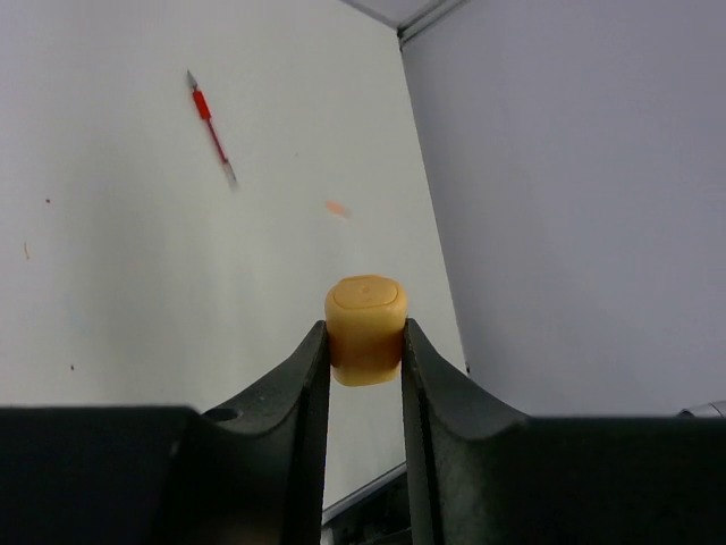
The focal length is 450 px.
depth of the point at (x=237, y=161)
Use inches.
about 19.7 in
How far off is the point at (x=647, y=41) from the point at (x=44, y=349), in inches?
about 30.9 in
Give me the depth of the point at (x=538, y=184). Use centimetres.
about 71.9 cm
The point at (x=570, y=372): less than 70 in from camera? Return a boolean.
true
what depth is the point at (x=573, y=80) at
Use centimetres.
about 67.3 cm
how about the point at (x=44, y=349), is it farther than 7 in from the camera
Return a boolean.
true
